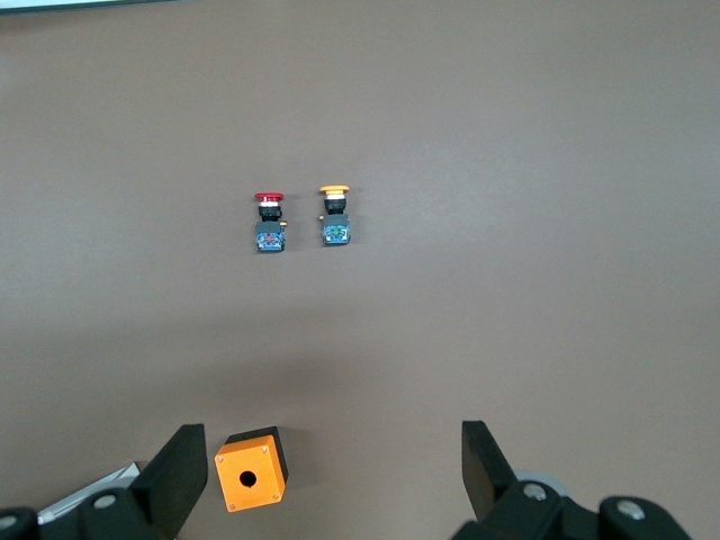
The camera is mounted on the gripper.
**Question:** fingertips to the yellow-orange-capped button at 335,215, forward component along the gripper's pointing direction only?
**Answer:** 42.7 cm ahead.

